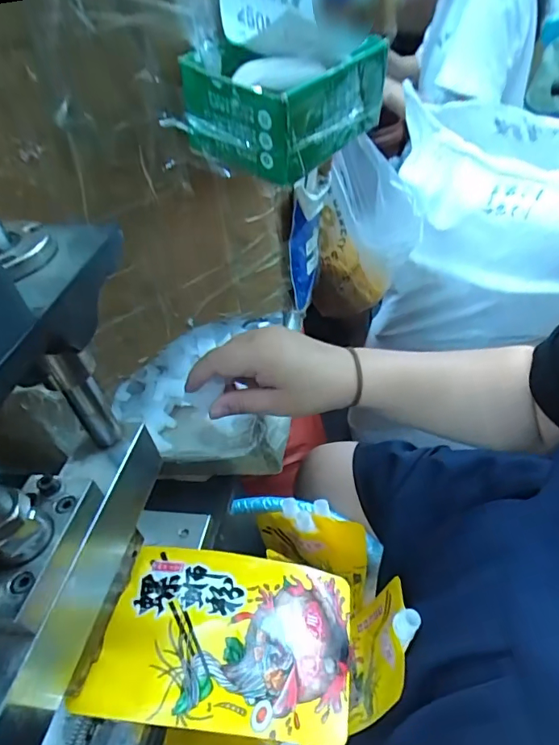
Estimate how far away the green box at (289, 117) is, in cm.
36.4
